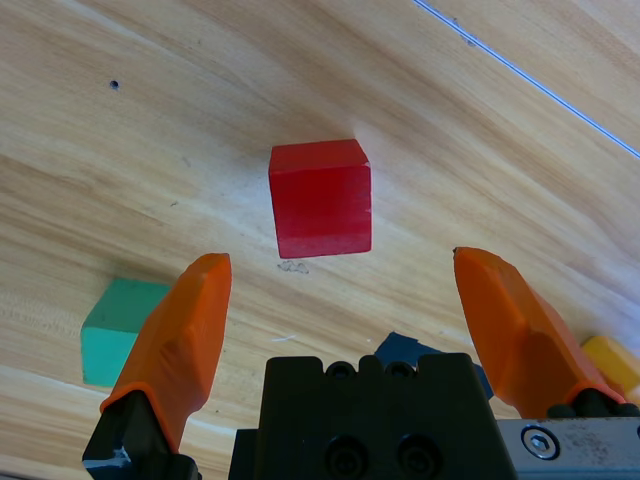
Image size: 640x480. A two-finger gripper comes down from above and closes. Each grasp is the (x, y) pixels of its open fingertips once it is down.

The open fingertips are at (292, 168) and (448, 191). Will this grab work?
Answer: No

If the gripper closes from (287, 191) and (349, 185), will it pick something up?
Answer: No

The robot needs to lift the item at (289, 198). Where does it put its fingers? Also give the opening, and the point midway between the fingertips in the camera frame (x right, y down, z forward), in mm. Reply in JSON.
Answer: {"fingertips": [[252, 195], [384, 181]], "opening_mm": 63, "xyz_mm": [0, -26, 187]}

